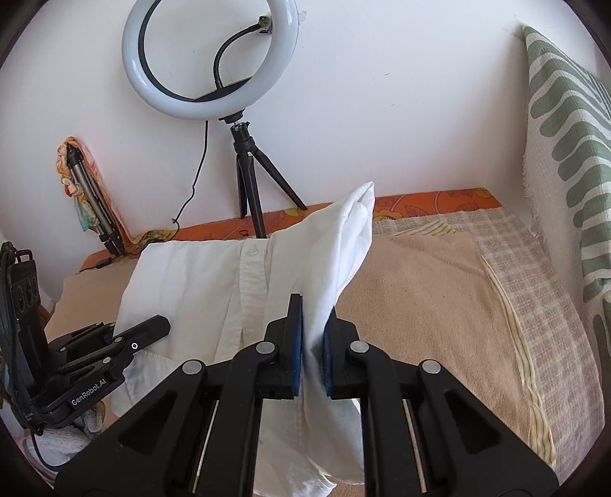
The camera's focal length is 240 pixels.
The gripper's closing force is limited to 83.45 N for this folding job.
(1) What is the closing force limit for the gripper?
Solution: 83.45 N
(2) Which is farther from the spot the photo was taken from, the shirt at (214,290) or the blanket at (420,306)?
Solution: The blanket
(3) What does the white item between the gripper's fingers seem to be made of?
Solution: It seems to be made of soft woven fabric.
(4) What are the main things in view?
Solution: Ring light on a tripod, white garment, tan cloth, patterned fabrics, robot grippers
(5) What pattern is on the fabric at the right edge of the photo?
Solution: It has wavy green shapes on a pale background.
